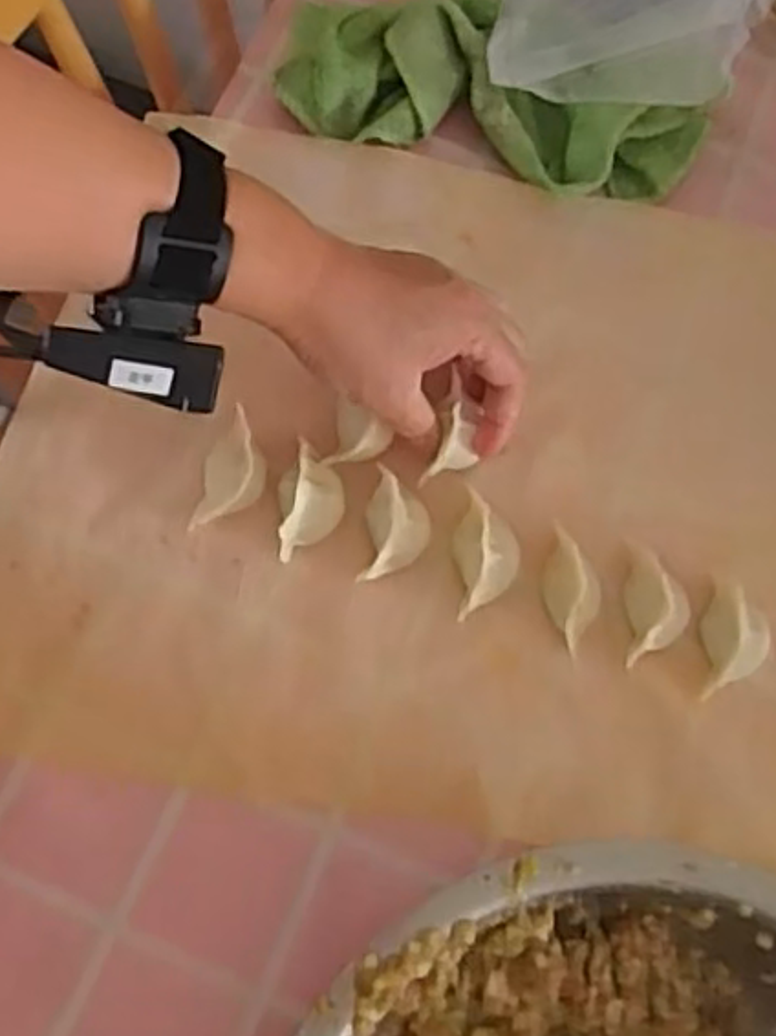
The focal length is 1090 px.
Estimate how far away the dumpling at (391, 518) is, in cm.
51.2
